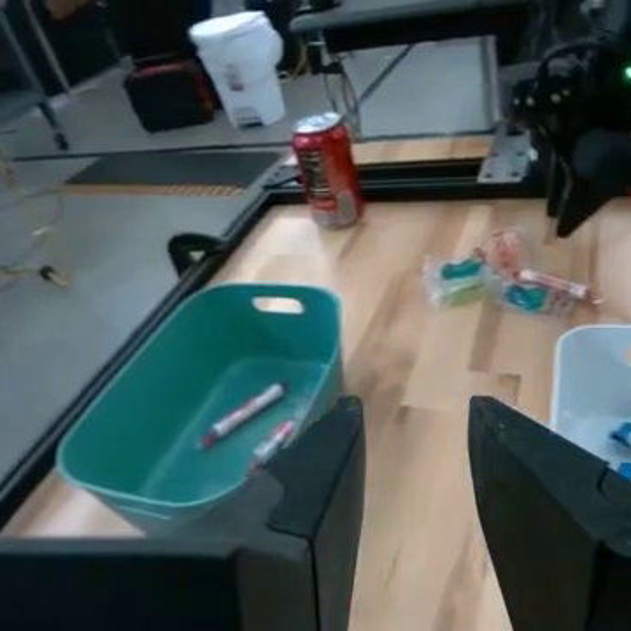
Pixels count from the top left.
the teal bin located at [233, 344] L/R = Left
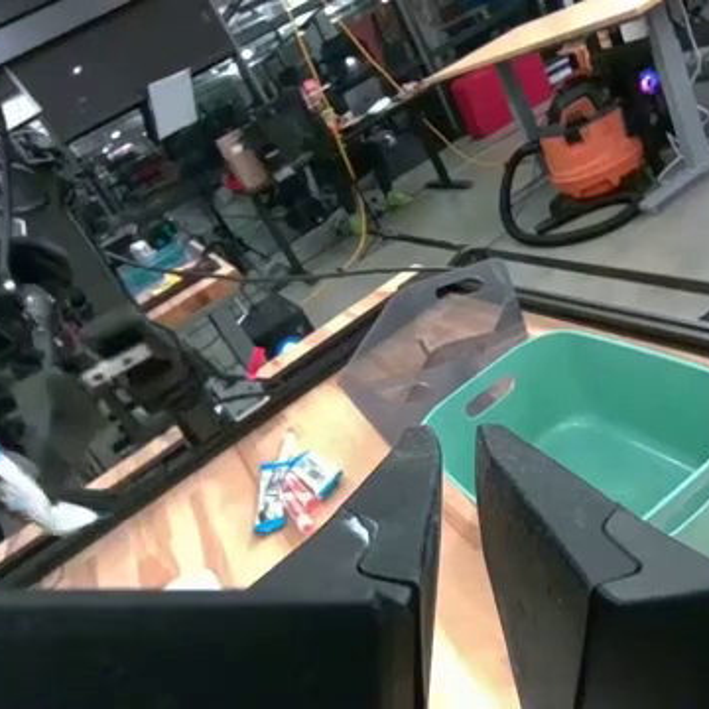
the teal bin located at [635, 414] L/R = Right
